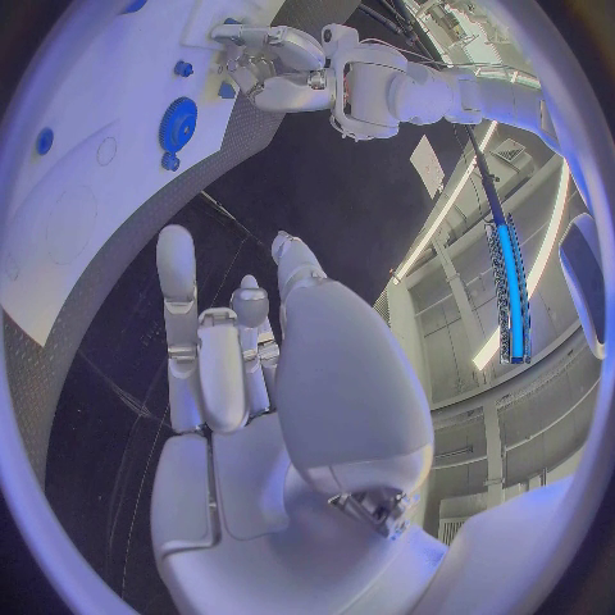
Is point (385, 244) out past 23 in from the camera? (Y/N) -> Y
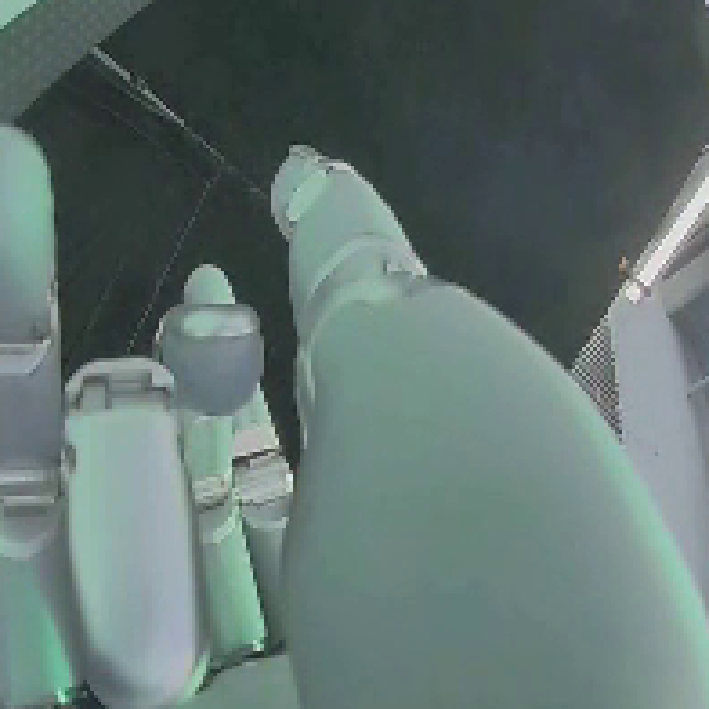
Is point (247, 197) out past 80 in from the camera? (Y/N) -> N
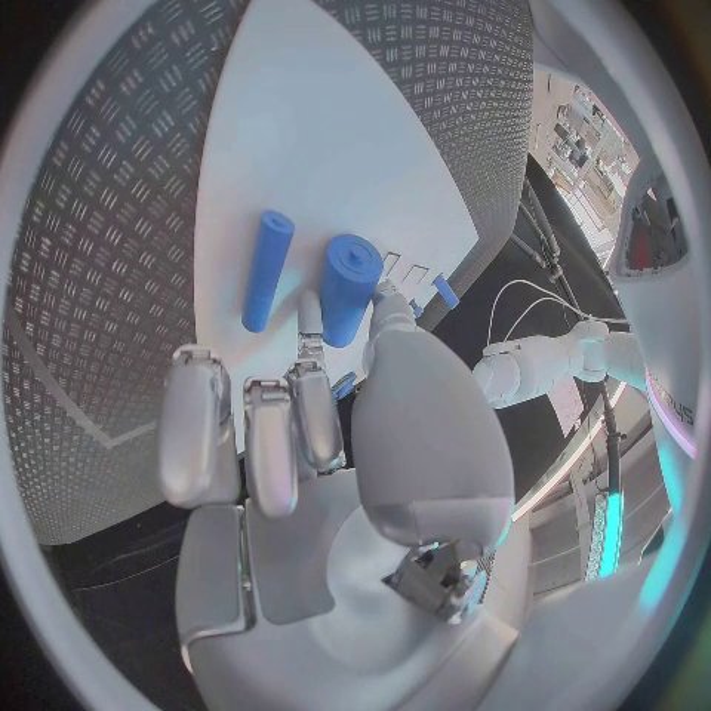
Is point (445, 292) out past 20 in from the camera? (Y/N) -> N
